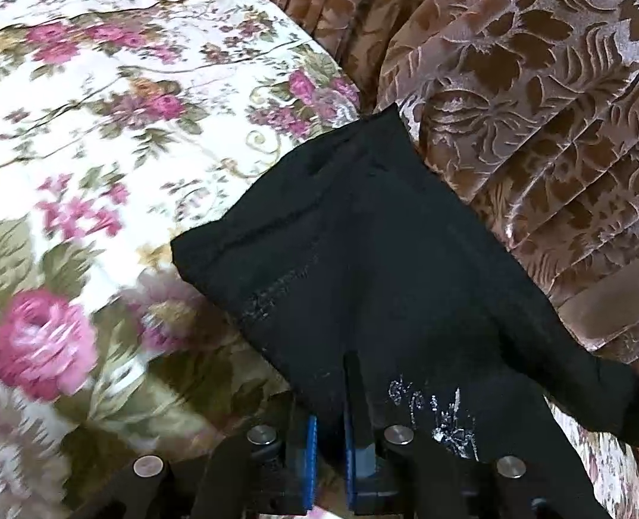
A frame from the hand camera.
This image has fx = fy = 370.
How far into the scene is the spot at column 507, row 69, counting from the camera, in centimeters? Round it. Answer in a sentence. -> The camera sees the spot at column 507, row 69 at a depth of 34 centimeters.
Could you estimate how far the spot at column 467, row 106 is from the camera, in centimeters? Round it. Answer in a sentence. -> The spot at column 467, row 106 is at a depth of 39 centimeters.
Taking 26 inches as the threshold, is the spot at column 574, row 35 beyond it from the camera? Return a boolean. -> false
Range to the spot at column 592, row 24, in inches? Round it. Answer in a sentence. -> Measured from the camera, the spot at column 592, row 24 is 10 inches away.
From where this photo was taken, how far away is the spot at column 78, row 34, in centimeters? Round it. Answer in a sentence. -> The spot at column 78, row 34 is at a depth of 23 centimeters.
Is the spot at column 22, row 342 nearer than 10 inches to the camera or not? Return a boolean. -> true
